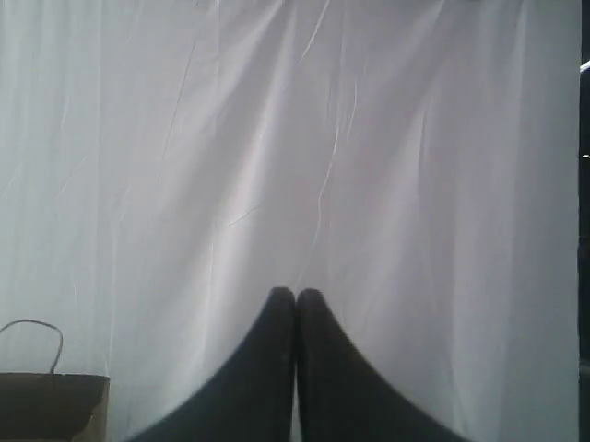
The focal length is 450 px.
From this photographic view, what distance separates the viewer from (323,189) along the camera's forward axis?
0.84 meters

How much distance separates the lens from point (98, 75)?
2.867ft

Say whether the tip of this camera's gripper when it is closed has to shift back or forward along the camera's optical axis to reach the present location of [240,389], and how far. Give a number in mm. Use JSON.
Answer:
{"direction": "back", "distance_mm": 48}

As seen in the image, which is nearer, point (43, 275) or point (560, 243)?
point (560, 243)

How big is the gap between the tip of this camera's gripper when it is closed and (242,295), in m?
0.75

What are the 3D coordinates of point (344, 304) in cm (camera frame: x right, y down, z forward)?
(9.0, 18.4, 81.7)

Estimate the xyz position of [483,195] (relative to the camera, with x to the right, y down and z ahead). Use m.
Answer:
(0.341, -0.012, 0.823)

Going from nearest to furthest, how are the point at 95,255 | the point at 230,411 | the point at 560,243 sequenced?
the point at 230,411
the point at 560,243
the point at 95,255

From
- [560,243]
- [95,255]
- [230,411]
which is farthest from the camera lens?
[95,255]

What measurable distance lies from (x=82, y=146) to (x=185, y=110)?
0.21 metres

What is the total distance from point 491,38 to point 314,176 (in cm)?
41.2

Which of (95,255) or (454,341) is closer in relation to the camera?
(454,341)

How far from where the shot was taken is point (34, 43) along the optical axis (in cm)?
85.9

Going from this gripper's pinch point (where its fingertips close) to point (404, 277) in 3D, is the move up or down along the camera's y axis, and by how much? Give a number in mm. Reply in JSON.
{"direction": "down", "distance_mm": 103}

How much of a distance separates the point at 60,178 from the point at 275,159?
1.391 ft

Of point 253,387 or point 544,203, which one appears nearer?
point 253,387

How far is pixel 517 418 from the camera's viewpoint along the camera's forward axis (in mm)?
810

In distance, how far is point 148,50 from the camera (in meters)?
0.86

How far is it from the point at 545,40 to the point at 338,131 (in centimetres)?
40.8

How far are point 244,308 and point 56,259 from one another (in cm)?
42.2

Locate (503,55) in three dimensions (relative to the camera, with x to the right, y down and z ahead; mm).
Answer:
(385, -269, 842)

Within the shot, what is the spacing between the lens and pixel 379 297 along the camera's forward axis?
2.668 feet

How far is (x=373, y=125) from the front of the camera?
839 mm

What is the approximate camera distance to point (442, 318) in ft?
2.69

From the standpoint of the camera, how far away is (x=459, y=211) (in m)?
0.82

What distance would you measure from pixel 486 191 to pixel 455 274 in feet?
0.52

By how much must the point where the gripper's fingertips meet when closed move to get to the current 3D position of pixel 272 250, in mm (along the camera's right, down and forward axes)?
(-40, 57, 719)
